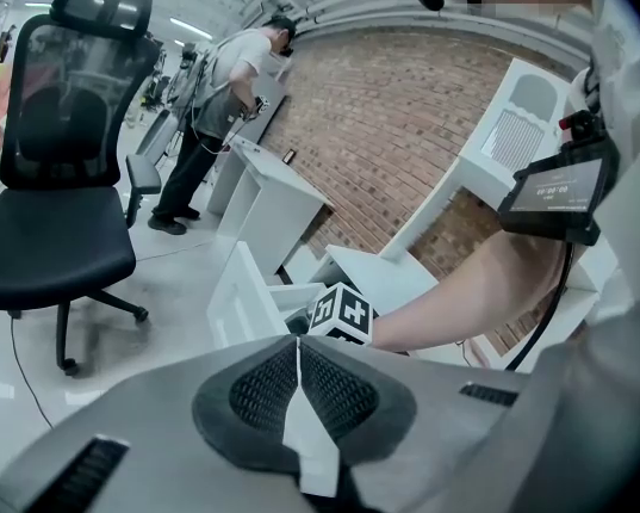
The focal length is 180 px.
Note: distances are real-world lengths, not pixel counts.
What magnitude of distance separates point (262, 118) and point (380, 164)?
5.449 ft

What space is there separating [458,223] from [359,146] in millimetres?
831

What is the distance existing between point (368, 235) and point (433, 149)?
640 millimetres

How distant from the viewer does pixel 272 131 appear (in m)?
1.874

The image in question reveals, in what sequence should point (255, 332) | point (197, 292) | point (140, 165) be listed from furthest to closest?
point (197, 292) → point (140, 165) → point (255, 332)

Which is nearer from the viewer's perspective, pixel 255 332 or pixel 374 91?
pixel 255 332

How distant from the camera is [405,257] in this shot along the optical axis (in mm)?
893

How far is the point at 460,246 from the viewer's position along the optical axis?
792 mm

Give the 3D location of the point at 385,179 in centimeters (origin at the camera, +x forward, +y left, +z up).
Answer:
(104.7, -41.6, 47.2)

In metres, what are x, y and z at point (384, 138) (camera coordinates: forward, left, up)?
(1.046, -0.446, 0.772)

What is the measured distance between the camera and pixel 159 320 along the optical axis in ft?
2.093

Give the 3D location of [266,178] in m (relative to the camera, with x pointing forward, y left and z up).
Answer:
(0.831, 0.265, 0.395)

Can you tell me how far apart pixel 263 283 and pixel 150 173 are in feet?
1.579

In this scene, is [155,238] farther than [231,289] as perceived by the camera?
Yes

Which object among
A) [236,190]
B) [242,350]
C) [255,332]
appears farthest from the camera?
[236,190]

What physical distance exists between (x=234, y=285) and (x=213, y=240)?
4.140ft

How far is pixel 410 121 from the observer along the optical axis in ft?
3.064

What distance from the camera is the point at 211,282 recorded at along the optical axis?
39.81 inches

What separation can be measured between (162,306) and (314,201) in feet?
3.459

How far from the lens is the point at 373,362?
2.89 inches

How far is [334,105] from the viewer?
1310 millimetres

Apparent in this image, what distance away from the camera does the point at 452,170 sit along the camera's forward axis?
1.881 feet

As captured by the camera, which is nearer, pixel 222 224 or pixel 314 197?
pixel 314 197
